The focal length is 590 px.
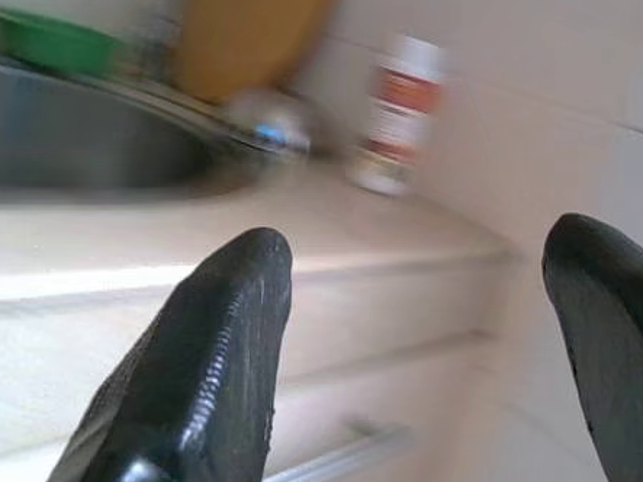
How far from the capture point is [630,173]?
1.471 feet

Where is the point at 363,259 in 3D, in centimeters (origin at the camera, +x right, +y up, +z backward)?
(2.6, -1.1, -35.7)

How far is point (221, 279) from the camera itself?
0.078 m

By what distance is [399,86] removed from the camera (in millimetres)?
539

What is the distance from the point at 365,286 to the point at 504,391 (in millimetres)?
239

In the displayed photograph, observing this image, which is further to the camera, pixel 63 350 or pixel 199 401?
pixel 63 350

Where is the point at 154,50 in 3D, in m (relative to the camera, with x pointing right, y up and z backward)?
(-0.230, 0.266, -0.817)

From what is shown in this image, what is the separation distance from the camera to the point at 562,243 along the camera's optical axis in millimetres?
94

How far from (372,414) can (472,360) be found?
4.17 inches

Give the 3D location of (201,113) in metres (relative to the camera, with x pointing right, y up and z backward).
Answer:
(-0.146, 0.156, -0.721)

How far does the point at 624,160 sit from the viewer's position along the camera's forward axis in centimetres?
45.1

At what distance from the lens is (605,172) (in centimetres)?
46.1

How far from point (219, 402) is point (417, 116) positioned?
51.2 cm

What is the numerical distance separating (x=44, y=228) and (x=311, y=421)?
17.7 cm

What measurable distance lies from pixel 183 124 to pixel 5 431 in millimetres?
477

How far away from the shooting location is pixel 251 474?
74 millimetres

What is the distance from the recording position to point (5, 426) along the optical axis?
228 mm

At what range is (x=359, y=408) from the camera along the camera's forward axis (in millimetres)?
369

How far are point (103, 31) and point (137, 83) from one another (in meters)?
0.097
